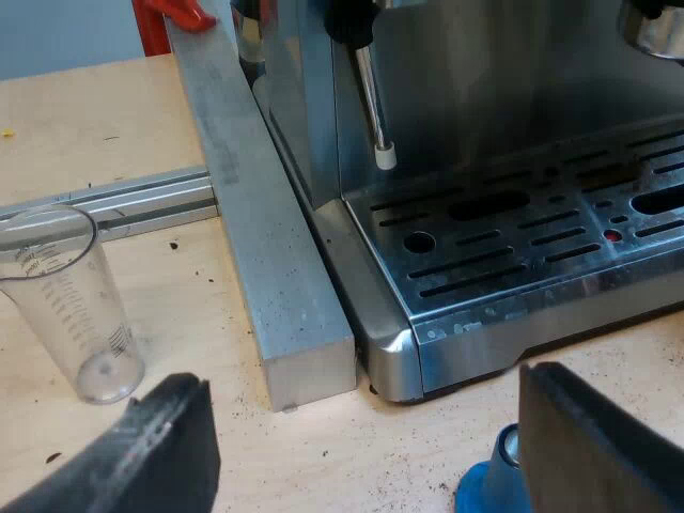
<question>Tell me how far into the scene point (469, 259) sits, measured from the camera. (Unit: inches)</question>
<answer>around 15 in</answer>
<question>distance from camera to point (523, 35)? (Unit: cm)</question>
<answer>around 38 cm</answer>
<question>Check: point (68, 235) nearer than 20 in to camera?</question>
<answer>yep</answer>
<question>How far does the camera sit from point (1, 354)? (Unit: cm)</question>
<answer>around 41 cm</answer>
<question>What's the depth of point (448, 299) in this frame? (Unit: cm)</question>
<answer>around 35 cm</answer>
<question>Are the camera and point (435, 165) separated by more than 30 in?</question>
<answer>nope</answer>
